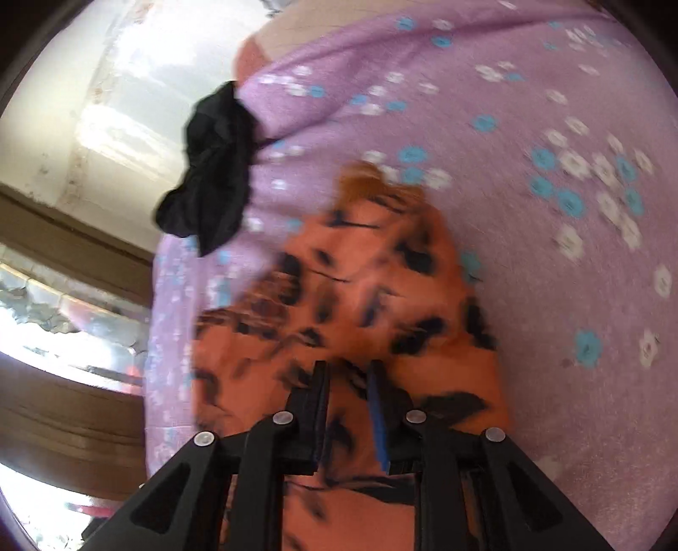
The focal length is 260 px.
**I want to know how far the black garment at (212, 170) is from the camera.
1) 34.4 centimetres
2) 22.4 centimetres**
1

**How far off is the orange floral garment at (365, 297) from whoever took this picture?
1) 11.6 centimetres
2) 18.2 centimetres**
1

**Find the depth of point (423, 259).
1) 10.7 centimetres
2) 20.3 centimetres**
1

